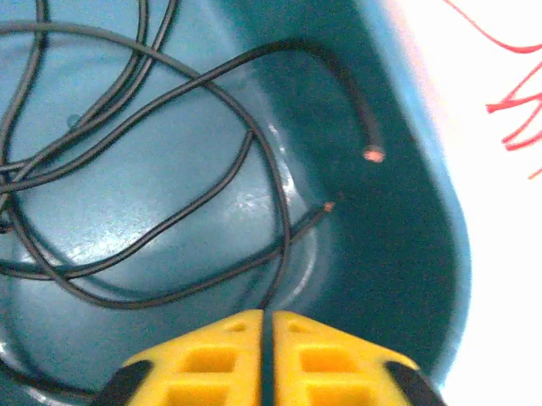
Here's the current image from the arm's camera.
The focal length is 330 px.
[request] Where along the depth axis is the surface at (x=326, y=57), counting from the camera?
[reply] Approximately 9.3 cm.
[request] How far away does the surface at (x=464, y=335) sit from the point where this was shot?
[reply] Approximately 8.3 cm.
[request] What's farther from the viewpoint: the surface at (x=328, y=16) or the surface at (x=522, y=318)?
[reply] The surface at (x=522, y=318).
